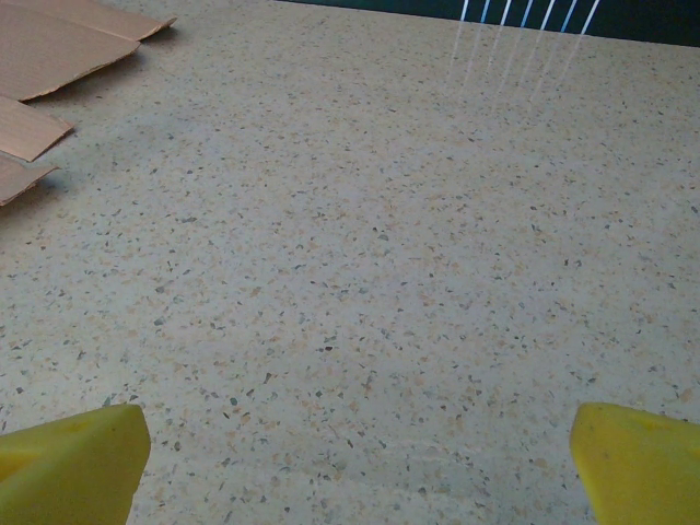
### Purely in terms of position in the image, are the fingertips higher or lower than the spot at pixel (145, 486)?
higher

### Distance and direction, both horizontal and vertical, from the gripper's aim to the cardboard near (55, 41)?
left by 9.2in, then up by 3.3in

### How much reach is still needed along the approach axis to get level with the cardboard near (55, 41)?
11.9in

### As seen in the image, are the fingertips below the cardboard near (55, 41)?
yes

